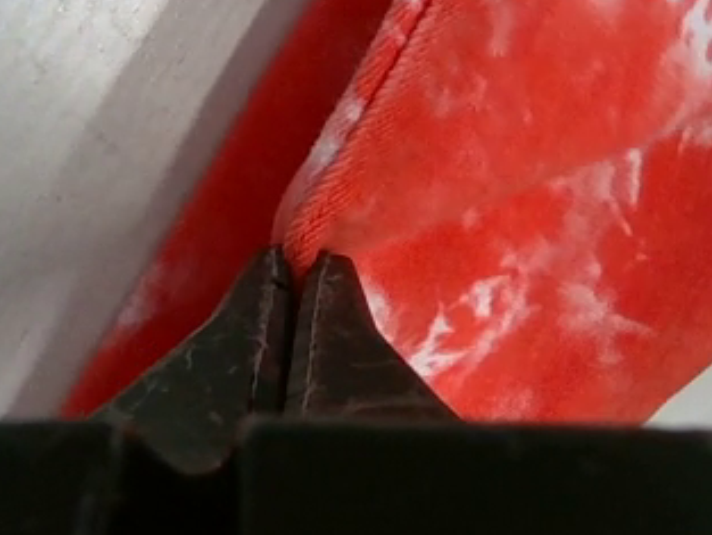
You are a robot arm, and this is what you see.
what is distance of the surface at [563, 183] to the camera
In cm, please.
Around 20.3 cm

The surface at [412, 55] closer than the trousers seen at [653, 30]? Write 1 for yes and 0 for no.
1

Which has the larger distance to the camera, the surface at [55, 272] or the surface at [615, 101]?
The surface at [615, 101]

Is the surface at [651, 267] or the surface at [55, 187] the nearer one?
The surface at [55, 187]

